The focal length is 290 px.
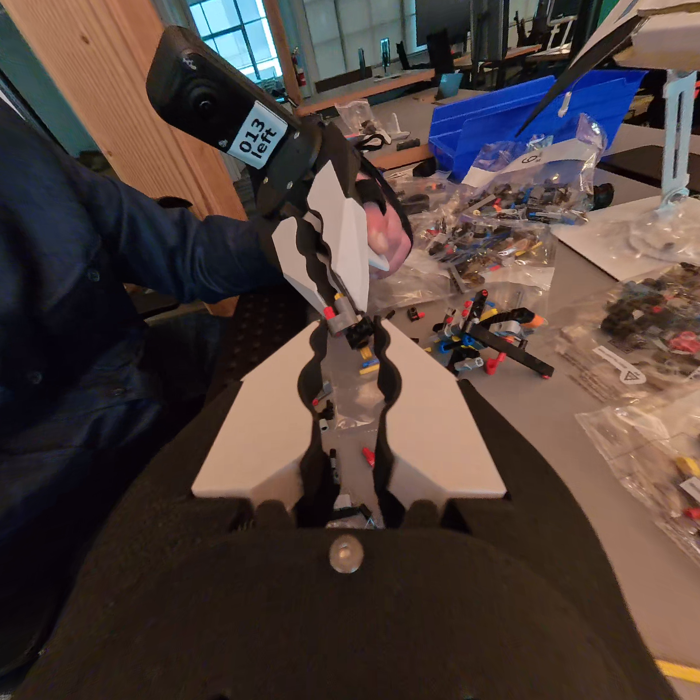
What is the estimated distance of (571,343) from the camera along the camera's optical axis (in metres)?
0.25

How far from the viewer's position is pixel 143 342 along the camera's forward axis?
0.39m

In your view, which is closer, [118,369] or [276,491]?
[276,491]

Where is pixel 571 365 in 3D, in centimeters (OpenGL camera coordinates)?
(17.9, -1.2, -23.7)

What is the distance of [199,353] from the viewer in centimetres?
51.0

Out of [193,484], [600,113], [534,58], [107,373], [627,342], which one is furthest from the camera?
[534,58]

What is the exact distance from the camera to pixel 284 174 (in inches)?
8.25

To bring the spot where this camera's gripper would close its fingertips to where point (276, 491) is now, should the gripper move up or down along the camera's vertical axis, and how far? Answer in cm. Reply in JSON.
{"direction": "down", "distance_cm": 4.7}

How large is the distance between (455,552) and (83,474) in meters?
0.36

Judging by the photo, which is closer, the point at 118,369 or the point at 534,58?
the point at 118,369

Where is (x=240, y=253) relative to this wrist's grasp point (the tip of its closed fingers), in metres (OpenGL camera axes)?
(-0.130, 0.099, -0.195)

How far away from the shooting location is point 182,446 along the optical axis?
0.07 m

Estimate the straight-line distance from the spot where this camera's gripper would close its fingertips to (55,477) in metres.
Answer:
0.30

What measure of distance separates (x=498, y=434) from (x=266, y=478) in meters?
0.06

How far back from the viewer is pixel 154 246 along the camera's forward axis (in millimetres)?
363

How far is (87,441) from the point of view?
277 millimetres

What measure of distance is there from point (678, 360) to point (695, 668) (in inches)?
7.17

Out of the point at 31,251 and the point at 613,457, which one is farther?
the point at 31,251

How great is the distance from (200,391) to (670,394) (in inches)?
20.64

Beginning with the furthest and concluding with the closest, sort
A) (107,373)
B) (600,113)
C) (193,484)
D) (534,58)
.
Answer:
(534,58) → (600,113) → (107,373) → (193,484)

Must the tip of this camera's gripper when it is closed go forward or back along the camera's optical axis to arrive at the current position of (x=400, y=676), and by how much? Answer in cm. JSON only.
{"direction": "back", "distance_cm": 11.5}

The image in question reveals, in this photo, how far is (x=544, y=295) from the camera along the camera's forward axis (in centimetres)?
29.5

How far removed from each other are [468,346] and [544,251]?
20.8 cm

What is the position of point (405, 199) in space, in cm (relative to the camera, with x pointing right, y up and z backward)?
(9.5, 25.7, -50.4)

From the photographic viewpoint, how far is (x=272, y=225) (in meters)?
0.21

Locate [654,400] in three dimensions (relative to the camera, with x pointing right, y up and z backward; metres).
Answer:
(0.205, -0.034, -0.198)

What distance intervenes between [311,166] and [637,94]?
9.622ft
